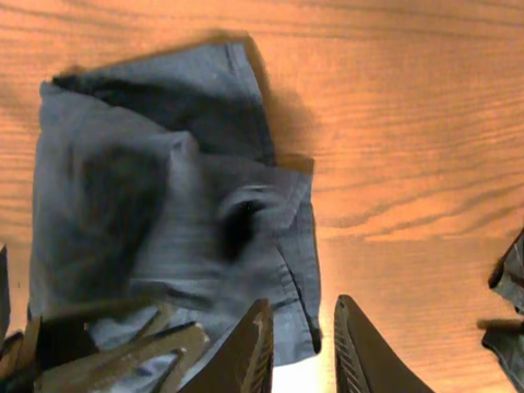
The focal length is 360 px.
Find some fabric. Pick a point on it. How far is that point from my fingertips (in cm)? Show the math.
Where the fingertips would meet: pixel (300, 324), depth: about 9.5 cm
Fabric: pixel (175, 222), depth: about 31.0 cm
Forward = object depth - fingertip depth = 31.0 - 9.5 = 21.5 cm
Right of the fingertips: about -11.0 cm
Down from the fingertips: about -1.1 cm
Distance = sqrt(forward^2 + right^2 + down^2) = sqrt(21.5^2 + (-11.0)^2 + (-1.1)^2) = 24.2 cm
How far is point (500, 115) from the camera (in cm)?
34.0
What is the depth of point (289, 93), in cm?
33.0
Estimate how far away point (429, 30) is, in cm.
32.9
